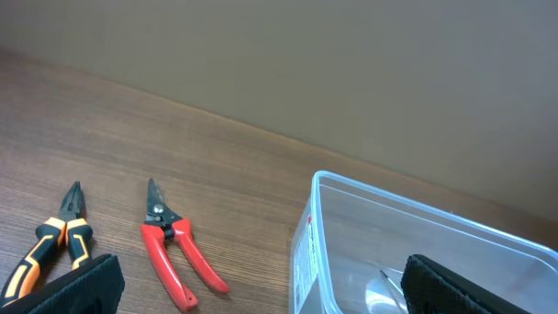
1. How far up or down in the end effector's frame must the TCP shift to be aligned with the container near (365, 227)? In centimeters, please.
Down 14.9 centimeters
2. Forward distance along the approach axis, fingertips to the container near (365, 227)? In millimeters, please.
210 millimeters
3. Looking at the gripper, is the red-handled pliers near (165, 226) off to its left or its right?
Left
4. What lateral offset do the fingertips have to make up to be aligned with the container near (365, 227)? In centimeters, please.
Right 11.8 centimeters
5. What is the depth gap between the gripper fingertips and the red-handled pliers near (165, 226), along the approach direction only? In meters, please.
0.177 meters
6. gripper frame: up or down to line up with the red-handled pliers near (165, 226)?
Down
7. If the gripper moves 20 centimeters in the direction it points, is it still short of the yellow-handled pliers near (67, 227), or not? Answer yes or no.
No
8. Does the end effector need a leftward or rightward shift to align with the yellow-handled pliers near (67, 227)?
Left
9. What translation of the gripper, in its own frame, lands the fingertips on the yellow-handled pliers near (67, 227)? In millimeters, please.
Left 174 millimeters, down 93 millimeters, forward 138 millimeters
